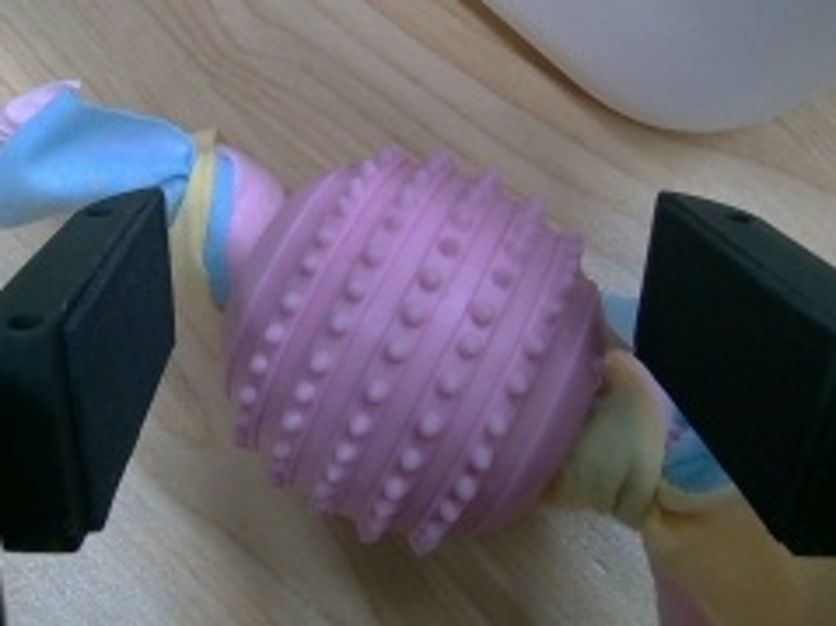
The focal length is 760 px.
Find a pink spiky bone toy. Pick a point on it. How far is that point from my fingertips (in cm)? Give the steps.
Where the fingertips would meet: at (405, 260), depth ≈ 11.2 cm
Pink spiky bone toy: at (435, 400), depth ≈ 8.4 cm
Ahead = object depth - fingertip depth = 8.4 - 11.2 = -2.8 cm
Right of the fingertips ≈ 0.1 cm
Down from the fingertips ≈ 1.4 cm
Total distance = √(ahead² + right² + down²) = √((-2.8)² + 0.1² + 1.4²) = 3.1 cm
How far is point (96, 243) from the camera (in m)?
0.080
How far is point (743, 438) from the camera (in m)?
0.077
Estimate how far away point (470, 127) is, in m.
0.161
